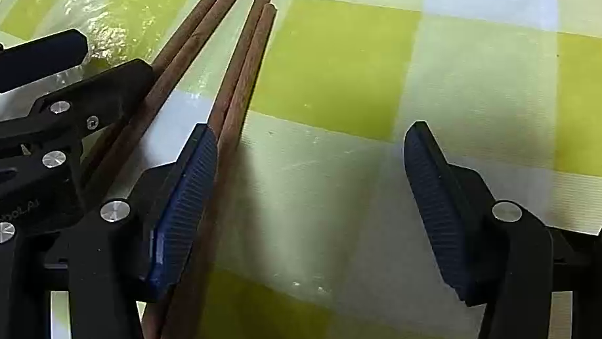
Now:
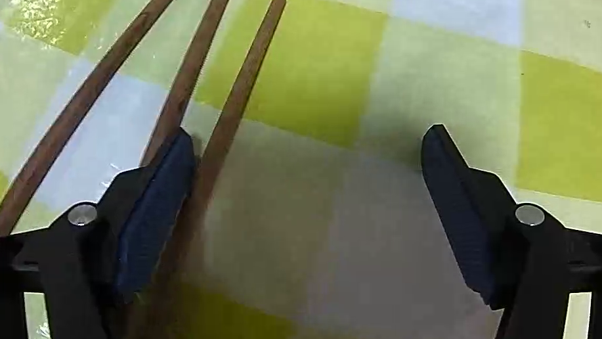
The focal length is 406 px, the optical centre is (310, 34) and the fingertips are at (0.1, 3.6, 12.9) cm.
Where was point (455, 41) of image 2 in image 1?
[488, 30]
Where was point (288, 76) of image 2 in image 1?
[326, 79]
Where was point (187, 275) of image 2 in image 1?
[234, 269]
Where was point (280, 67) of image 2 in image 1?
[318, 71]
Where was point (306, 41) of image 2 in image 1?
[342, 45]
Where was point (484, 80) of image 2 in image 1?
[519, 66]
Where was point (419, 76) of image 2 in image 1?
[453, 68]
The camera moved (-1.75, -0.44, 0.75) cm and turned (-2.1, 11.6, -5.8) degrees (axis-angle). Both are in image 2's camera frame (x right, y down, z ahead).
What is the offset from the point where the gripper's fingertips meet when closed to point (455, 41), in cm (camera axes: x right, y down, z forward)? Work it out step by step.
Same point in image 1: (488, 30)
Lens distortion: too large to triangulate
Depth by eye ≈ 14.9 cm
Right of the camera ≈ 5.6 cm
Down from the camera ≈ 0.3 cm
From the fingertips = (right, down, depth) - fingertips = (5.6, 0.3, 14.9) - (0.1, 3.6, 12.9) = (5.5, -3.3, 2.0) cm
If I closed now, would that point be between the fingertips? no
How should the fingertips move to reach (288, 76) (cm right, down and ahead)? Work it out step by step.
Same point in image 1: (326, 79)
Lens distortion: small
Corrected for the turn = (326, 79) rotated by (2.1, -11.6, 5.8) degrees = (239, 62)
Disparity in x = 239 - 288 = -49 px
Pixels from centre = 239 - 310 = -71 px
Depth = (focal length * move right - pixels from centre * move ahead) / disparity = (406 * (-1.75) - (-71) * 0.75) / (-49) = (-710.5 - (-53.25)) / (-49) = -657.25 / (-49) = 13.4 cm
Right of the camera = (x - centre x) * depth / focal length = (288 - 310) * 13.4 / 406 = -0.7 cm
Down from the camera = (y - centre y) * depth / focal length = (76 - 34) * 13.4 / 406 = 1.4 cm
From the fingertips = (right, down, depth) - fingertips = (-0.7, 1.4, 13.4) - (0.1, 3.6, 12.9) = (-0.8, -2.2, 0.5) cm
If I closed now, would that point be between the fingertips? no
